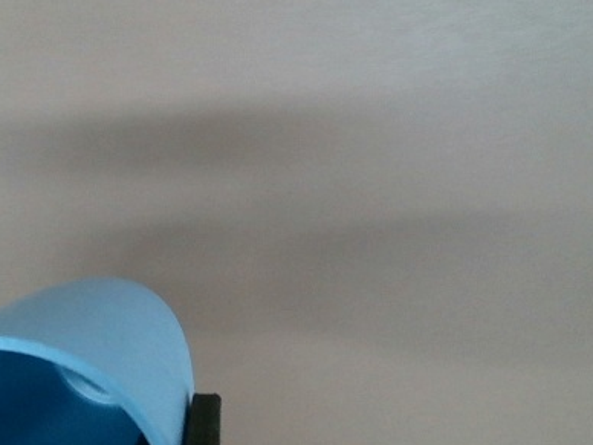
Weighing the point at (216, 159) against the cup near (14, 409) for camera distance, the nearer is the cup near (14, 409).
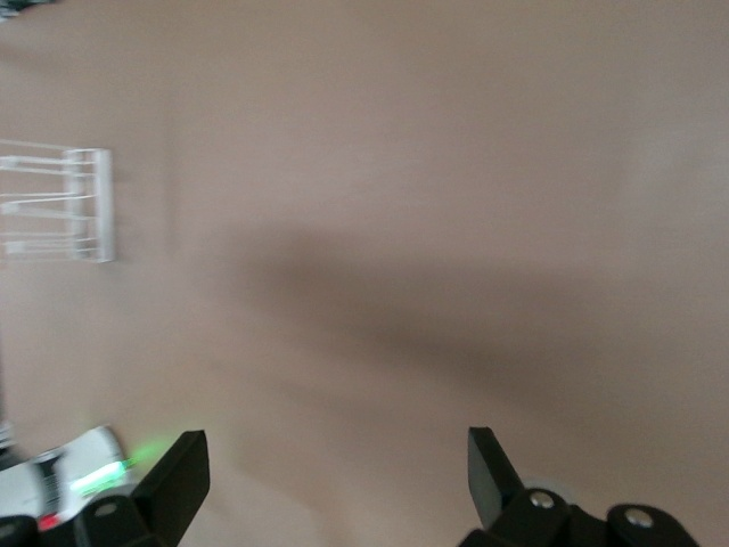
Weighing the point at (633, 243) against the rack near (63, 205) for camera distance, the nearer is the point at (633, 243).
